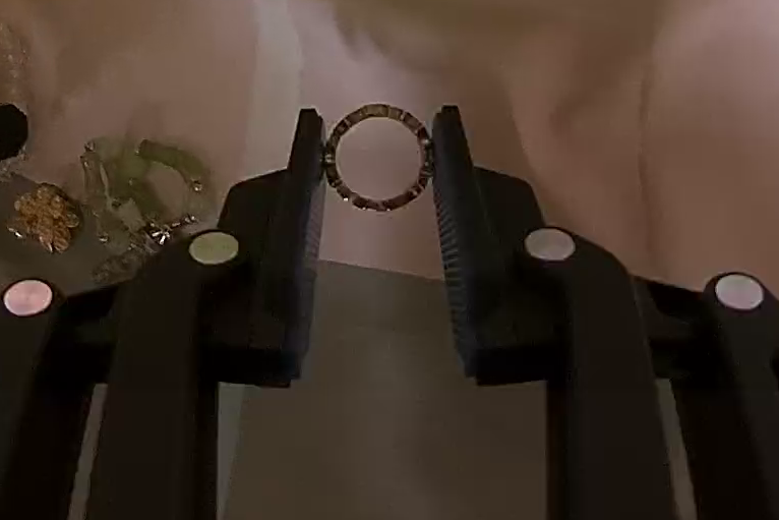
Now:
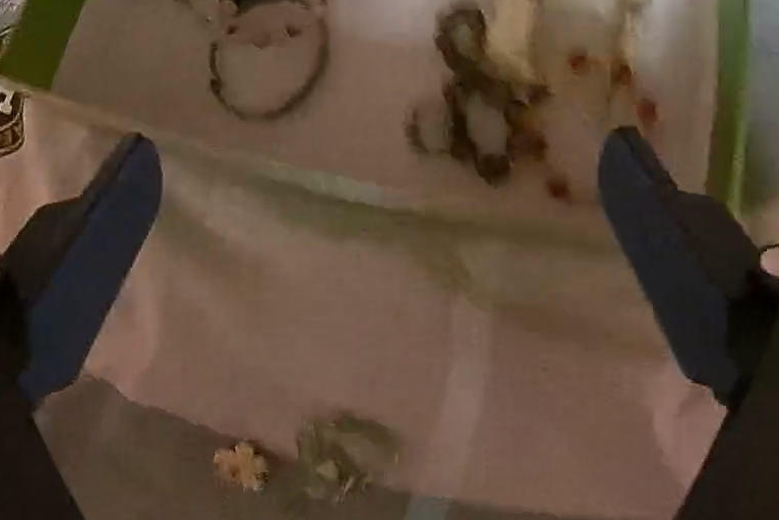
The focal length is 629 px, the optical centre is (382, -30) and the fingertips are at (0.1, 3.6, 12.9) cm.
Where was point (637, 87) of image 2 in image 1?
out of view
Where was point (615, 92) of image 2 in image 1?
out of view
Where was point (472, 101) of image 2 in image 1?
out of view
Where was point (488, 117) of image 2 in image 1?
out of view
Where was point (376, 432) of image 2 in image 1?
[179, 154]
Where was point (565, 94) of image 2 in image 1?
out of view
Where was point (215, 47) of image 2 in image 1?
out of view
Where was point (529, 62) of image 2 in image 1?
out of view
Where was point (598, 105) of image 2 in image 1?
out of view
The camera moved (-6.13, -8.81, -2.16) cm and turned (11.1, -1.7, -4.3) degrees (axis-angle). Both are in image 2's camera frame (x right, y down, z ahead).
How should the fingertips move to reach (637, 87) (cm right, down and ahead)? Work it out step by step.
Match in image 1: out of view, so can't triangulate
Depth by eye ≈ 22.4 cm
Right of the camera ≈ 9.8 cm
Down from the camera ≈ 4.5 cm
Offset = (right, down, depth) - fingertips = (9.8, 4.5, 22.4) - (0.1, 3.6, 12.9) = (9.7, 0.9, 9.5) cm
Between the fingers? no
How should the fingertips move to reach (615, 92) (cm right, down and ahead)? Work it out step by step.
Match in image 1: out of view, so can't triangulate
Depth by eye ≈ 21.9 cm
Right of the camera ≈ 8.7 cm
Down from the camera ≈ 4.5 cm
Offset = (right, down, depth) - fingertips = (8.7, 4.5, 21.9) - (0.1, 3.6, 12.9) = (8.6, 0.9, 9.0) cm
Between the fingers? no
